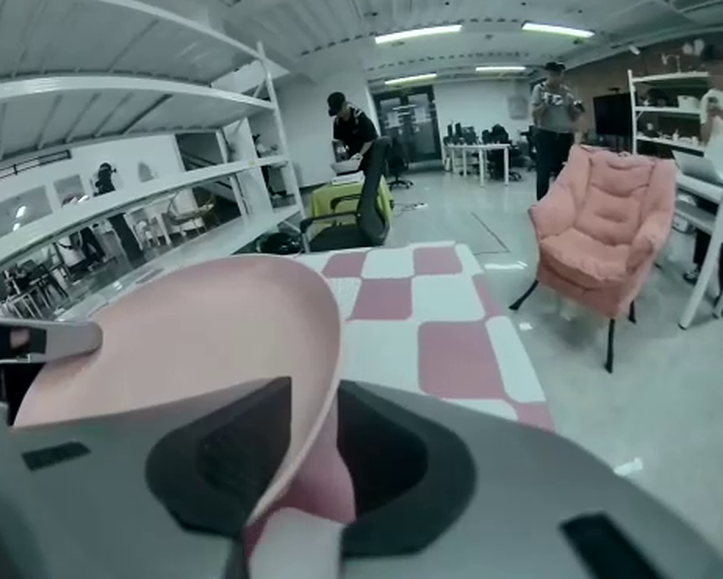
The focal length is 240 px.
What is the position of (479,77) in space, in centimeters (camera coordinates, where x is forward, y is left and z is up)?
(410.1, -297.1, 472.6)

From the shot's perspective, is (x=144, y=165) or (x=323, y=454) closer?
(x=323, y=454)

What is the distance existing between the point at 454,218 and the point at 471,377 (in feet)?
9.636

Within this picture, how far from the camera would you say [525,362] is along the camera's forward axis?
0.173 metres

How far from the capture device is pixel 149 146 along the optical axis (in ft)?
8.074

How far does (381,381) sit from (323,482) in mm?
82

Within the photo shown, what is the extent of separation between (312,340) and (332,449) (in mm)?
76

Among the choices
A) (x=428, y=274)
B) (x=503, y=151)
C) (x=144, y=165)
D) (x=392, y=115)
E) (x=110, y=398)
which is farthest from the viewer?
(x=392, y=115)

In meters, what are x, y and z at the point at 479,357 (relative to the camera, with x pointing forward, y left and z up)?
(0.187, -0.097, -0.056)

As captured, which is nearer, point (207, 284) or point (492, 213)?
point (207, 284)

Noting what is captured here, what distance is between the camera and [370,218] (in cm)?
124.3

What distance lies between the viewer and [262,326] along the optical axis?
0.166 meters

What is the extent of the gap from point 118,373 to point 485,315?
1.129ft

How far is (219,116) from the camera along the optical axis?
1204mm

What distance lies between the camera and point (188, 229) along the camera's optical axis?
3.310 m

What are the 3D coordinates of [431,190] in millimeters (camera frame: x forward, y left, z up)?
(4171, -1339, 1812)

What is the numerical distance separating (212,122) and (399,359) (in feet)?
6.712

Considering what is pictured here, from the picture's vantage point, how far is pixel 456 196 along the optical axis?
3596 millimetres

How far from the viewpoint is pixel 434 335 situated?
0.702ft

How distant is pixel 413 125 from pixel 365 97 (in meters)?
1.342

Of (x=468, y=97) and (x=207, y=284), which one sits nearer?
(x=207, y=284)

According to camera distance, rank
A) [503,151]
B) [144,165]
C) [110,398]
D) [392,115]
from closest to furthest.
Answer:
[110,398]
[144,165]
[503,151]
[392,115]

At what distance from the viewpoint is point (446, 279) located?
0.952 ft
